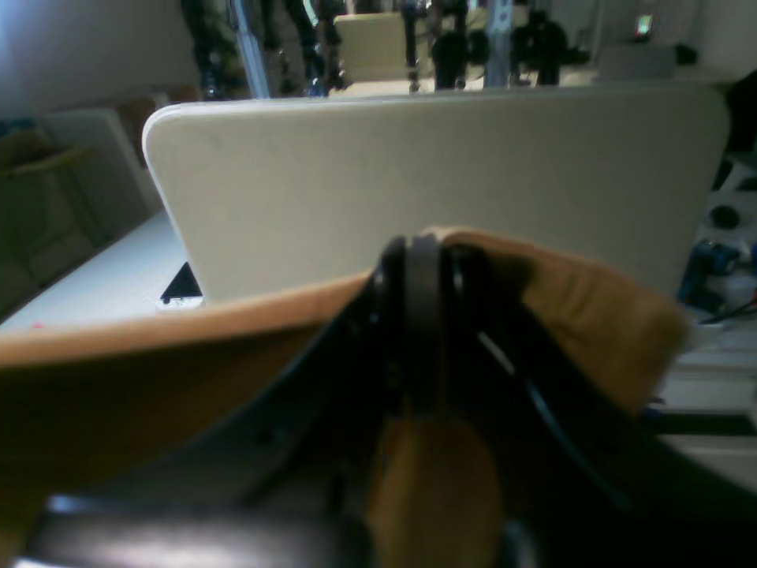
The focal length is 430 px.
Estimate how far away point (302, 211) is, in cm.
59.9
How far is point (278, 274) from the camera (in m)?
0.67
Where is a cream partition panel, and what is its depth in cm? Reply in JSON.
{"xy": [441, 166], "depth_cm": 55.3}
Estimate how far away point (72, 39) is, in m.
1.79
